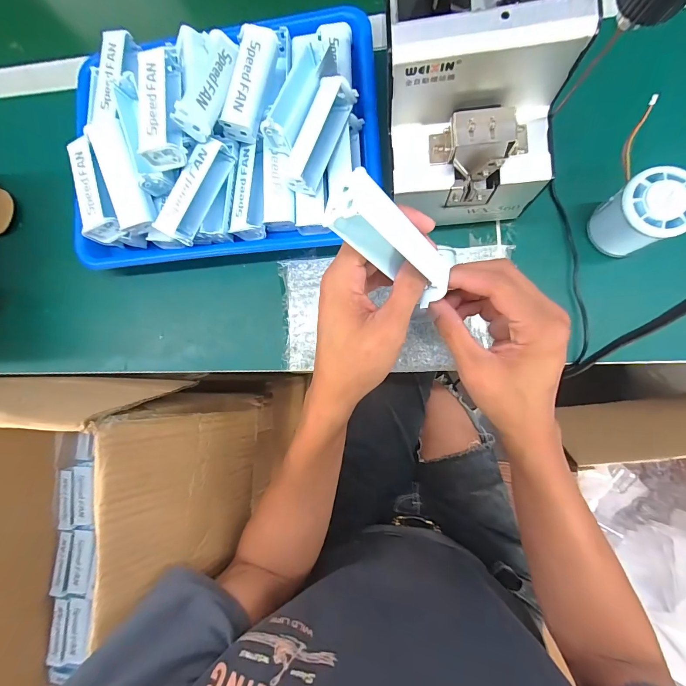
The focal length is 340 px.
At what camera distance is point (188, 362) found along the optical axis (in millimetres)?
372

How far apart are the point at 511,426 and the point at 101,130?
46.1 cm

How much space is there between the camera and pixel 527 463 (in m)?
0.258

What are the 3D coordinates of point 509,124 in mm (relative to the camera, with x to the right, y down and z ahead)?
(120, -157, 244)

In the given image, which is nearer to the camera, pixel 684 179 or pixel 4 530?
pixel 684 179

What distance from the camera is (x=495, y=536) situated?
43.9 centimetres

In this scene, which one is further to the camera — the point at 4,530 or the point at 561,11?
the point at 4,530

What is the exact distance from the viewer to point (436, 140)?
0.271 meters

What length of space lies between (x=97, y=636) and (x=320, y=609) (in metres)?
0.164

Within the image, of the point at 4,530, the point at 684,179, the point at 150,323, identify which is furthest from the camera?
the point at 4,530

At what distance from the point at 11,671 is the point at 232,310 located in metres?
0.661

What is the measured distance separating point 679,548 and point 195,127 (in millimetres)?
1009

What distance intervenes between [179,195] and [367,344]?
0.795ft

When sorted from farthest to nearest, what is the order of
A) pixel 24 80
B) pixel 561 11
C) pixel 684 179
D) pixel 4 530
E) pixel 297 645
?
pixel 24 80 → pixel 4 530 → pixel 684 179 → pixel 297 645 → pixel 561 11

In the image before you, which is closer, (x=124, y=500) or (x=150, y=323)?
(x=124, y=500)

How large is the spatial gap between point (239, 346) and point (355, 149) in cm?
24.1

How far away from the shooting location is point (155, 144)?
0.997 ft

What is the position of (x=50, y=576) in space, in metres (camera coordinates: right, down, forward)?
(-0.488, 0.390, 0.567)

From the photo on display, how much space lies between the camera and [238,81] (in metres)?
0.320

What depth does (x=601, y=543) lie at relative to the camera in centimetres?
28.0

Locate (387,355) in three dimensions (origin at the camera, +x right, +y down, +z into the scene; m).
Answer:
(0.030, 0.008, 0.232)

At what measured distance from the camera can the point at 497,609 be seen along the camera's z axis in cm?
30.8

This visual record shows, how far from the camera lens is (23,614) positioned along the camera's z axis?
0.529 m
